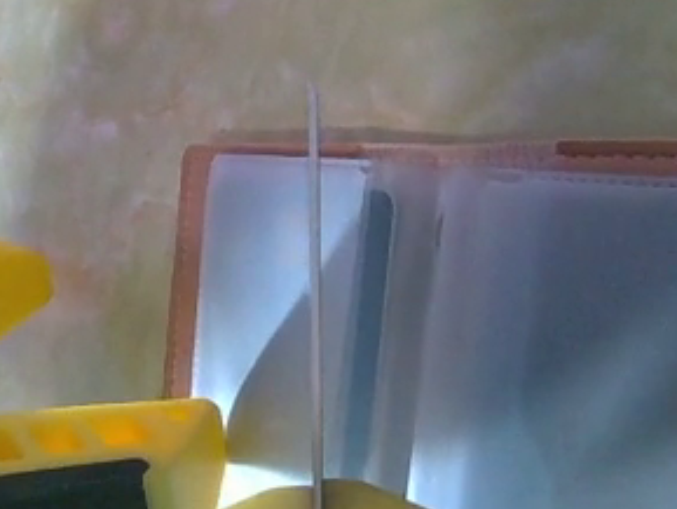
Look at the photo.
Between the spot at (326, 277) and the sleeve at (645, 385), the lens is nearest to the sleeve at (645, 385).
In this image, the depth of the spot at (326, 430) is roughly 16.2cm.
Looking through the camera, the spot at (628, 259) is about 12.7cm away.
